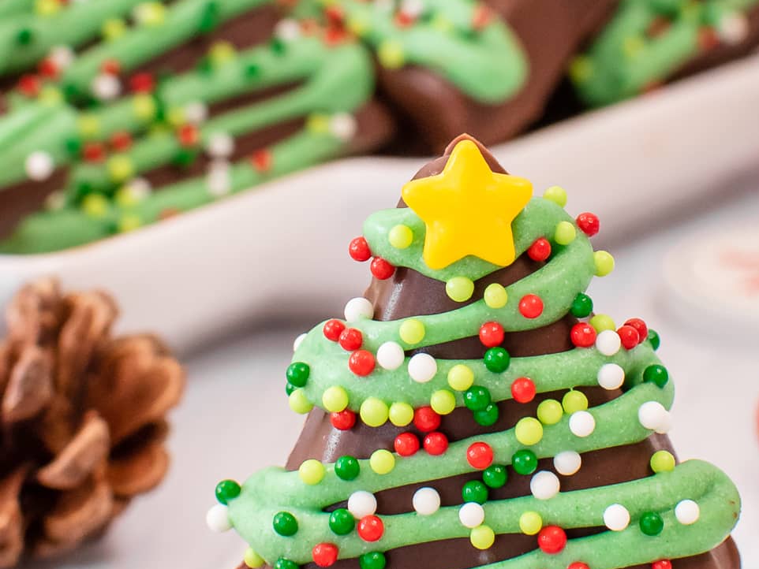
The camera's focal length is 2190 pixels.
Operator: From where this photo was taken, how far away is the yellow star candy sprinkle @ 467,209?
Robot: 213 mm.
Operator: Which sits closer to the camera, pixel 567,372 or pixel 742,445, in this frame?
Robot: Pixel 567,372.
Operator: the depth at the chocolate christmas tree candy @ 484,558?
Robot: 221 mm.
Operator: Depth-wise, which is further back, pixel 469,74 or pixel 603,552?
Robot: Pixel 469,74.
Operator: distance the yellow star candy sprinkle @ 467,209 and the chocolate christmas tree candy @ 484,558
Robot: 36 mm.
